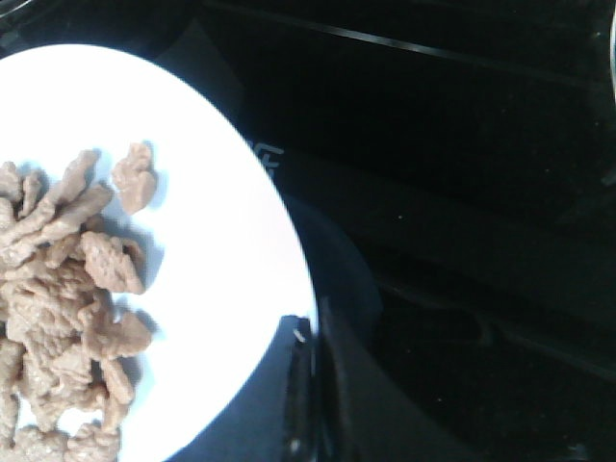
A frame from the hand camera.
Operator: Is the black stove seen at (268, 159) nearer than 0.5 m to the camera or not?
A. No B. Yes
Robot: B
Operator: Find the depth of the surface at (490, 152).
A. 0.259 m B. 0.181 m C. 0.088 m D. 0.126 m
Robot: B
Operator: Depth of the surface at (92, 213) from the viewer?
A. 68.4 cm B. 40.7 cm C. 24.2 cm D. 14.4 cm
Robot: D
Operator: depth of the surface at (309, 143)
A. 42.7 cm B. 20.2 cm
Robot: B
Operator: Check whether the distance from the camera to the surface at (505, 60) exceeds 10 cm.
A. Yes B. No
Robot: A
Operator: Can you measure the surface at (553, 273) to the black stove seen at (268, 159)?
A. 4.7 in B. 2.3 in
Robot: A
